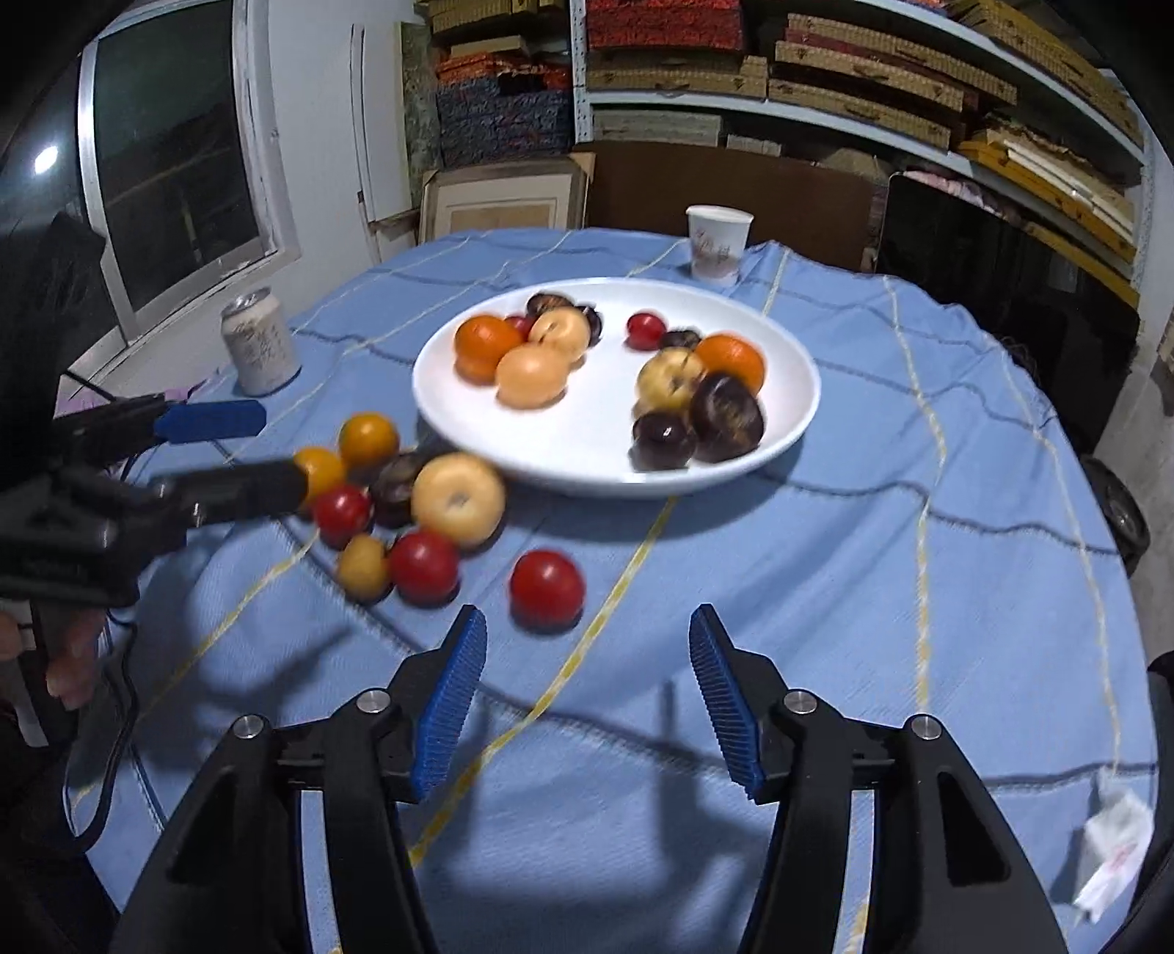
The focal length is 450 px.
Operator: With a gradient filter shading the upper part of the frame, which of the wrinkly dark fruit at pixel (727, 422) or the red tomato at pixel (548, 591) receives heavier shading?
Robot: The wrinkly dark fruit
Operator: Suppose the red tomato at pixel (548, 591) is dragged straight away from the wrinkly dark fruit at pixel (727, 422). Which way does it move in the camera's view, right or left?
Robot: Left
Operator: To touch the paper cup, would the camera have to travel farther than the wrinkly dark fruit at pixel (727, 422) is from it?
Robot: Yes
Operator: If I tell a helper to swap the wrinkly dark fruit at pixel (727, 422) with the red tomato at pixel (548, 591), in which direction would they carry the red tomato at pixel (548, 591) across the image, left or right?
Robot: Right
